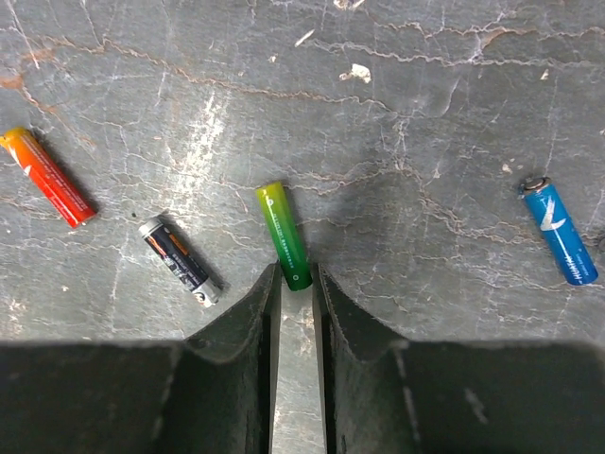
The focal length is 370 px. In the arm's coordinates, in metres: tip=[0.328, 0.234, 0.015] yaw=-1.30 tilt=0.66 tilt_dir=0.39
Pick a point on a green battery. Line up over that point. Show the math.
Green battery: at (285, 237)
Where the gripper would land: (295, 272)
Error right in the image ~ -0.003 m
Error up in the image ~ 0.015 m
Image right, in the arm's axes = (cos(yaw), sin(yaw)) = (cos(-1.30), sin(-1.30)) = (0.267, -0.964)
Image up, in the arm's axes = (-sin(yaw), cos(yaw)) = (0.964, 0.267)
Move = error right * image right + error up * image up = -0.003 * (0.267, -0.964) + 0.015 * (0.964, 0.267) = (0.014, 0.007) m
Target = tip + move = (0.328, 0.234) + (0.014, 0.007) = (0.342, 0.241) m
Length of the move = sqrt(0.014**2 + 0.007**2) = 0.016 m
Lined up to begin with (within 0.02 m)? 0.016 < 0.02, so yes
